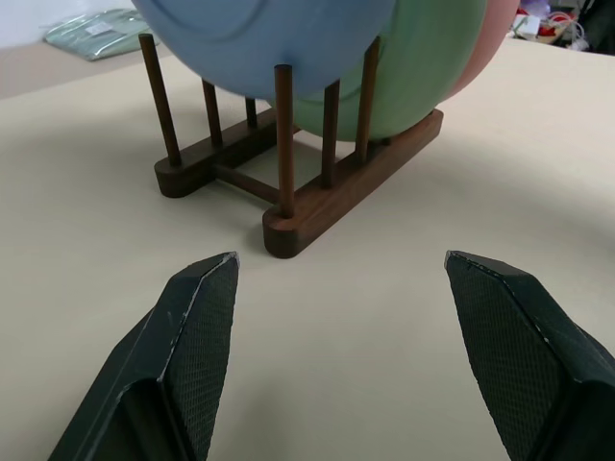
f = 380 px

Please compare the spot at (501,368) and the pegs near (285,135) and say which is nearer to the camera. the spot at (501,368)
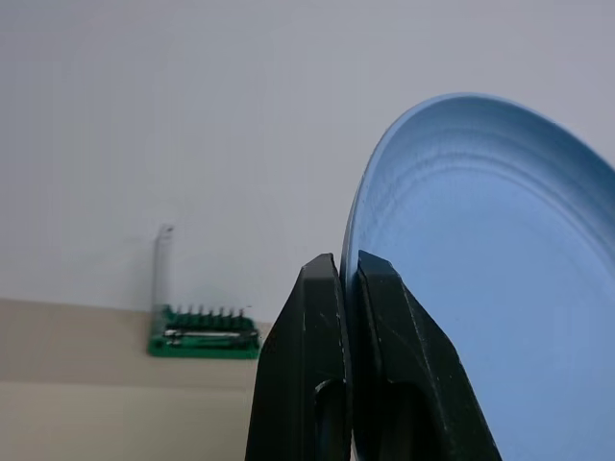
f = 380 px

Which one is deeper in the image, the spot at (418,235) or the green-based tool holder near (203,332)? the green-based tool holder near (203,332)
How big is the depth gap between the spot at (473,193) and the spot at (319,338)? 9.3 centimetres
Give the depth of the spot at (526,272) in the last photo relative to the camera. 15.8 centimetres
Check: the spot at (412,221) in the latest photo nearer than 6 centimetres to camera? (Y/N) N
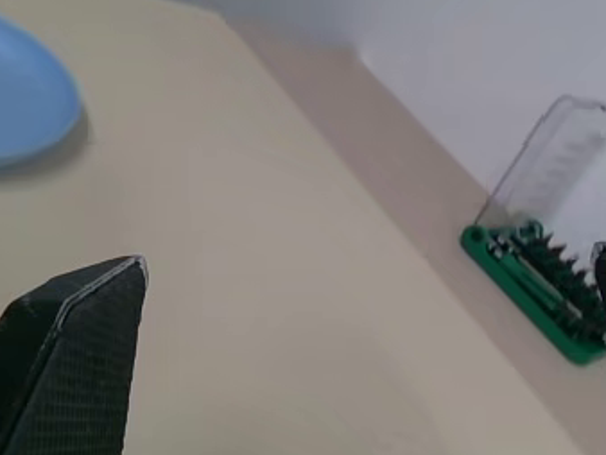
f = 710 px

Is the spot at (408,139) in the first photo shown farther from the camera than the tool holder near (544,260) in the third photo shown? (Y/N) N
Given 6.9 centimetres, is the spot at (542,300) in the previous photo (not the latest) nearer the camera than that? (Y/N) N
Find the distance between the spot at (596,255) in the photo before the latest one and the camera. 18.2 centimetres
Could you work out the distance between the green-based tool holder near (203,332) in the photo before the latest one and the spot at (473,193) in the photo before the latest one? 48.7 centimetres
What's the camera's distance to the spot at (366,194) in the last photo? 62.4 centimetres
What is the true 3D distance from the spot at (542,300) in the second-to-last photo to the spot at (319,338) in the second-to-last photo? 13.2 centimetres
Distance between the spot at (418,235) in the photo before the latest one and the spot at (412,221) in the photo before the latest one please 0.6 centimetres
